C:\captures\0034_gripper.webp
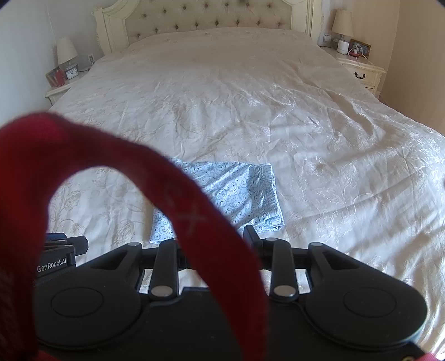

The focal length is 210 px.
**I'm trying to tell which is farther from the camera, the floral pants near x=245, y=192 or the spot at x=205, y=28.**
the spot at x=205, y=28

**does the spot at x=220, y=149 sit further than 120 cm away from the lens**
no

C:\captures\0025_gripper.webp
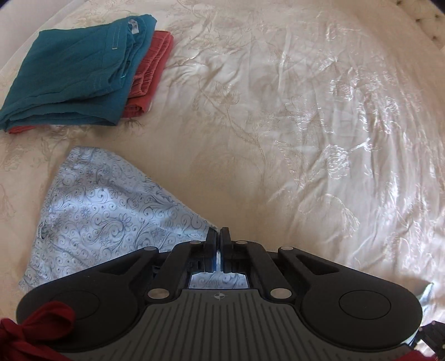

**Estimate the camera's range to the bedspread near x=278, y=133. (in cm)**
roughly 28.4 cm

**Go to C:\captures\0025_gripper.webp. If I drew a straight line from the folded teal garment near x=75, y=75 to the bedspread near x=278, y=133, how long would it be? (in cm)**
roughly 31.8 cm

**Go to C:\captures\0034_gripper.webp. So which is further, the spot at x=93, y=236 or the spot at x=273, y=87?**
the spot at x=273, y=87

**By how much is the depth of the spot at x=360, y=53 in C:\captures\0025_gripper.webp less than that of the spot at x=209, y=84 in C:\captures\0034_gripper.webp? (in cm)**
38.9 cm

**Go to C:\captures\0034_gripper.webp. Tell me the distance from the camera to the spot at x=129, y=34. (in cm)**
roughly 128.5 cm

